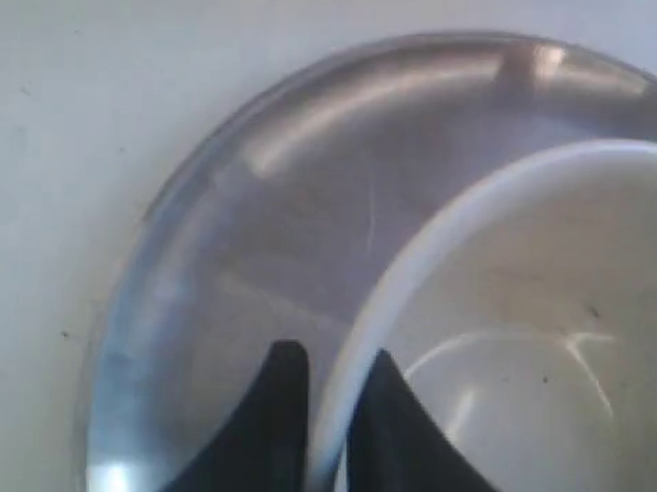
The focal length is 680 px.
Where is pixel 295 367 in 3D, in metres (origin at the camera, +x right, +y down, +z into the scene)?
(-0.005, 0.019, 0.107)

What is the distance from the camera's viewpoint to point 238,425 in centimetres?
8.9

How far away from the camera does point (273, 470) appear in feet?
0.261

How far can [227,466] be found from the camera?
0.079m

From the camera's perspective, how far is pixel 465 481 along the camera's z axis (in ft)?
0.260

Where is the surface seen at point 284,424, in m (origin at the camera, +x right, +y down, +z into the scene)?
(-0.006, 0.023, 0.090)

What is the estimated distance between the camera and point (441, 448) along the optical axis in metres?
0.087

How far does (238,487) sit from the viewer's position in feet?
0.247

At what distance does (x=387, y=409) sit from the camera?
95 mm

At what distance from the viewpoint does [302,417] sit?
96mm

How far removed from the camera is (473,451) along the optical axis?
176mm

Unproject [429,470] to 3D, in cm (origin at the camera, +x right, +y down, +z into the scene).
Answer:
(1.2, 2.6, 8.1)
